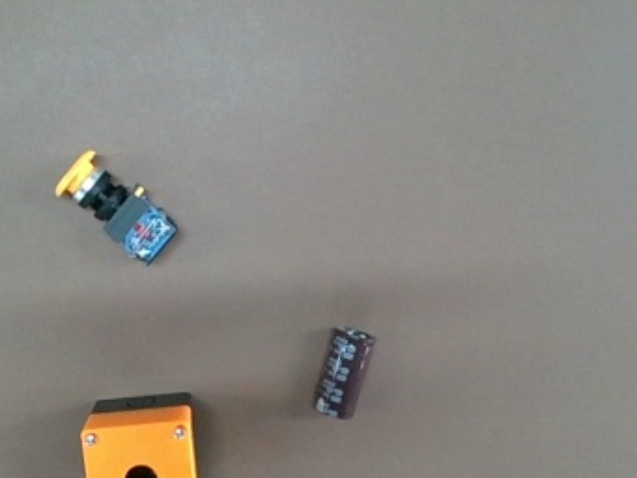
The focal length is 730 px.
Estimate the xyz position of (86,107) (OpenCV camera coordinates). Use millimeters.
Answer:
(-157, -89, 485)

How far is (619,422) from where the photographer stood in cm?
57.4

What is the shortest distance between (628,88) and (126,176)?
0.360m

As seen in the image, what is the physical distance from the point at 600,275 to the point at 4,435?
17.99 inches

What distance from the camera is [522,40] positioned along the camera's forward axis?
1.728 ft

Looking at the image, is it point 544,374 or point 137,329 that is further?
point 544,374

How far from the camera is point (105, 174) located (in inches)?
18.40

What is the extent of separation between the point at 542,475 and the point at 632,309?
0.145m

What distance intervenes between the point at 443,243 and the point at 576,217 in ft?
0.328

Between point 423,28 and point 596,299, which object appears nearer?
point 423,28

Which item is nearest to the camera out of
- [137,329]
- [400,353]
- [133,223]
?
[133,223]

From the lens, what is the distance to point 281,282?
520 mm

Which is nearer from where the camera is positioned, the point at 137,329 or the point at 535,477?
the point at 137,329

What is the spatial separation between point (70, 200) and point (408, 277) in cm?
24.6

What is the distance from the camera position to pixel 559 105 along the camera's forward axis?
536mm

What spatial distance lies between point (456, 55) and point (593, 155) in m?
0.124

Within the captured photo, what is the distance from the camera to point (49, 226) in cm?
49.0

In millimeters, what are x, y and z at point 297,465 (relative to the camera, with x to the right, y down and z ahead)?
(-16, 173, 538)

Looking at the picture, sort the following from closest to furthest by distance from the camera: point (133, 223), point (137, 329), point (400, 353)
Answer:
1. point (133, 223)
2. point (137, 329)
3. point (400, 353)

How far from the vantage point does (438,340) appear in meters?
0.543

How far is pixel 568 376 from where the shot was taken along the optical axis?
0.562 m

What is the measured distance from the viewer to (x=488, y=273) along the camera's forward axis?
1.781ft

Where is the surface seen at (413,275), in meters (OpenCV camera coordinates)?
(0.068, 0.027, 0.534)
